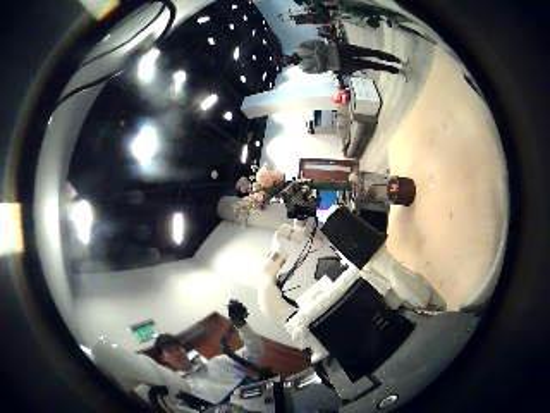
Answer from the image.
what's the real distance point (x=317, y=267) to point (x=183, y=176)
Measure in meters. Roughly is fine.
3.4
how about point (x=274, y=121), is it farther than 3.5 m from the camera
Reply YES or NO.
YES
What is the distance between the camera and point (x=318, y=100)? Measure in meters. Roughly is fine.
2.8
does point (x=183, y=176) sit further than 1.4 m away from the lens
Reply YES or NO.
YES
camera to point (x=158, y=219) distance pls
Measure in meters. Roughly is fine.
2.2
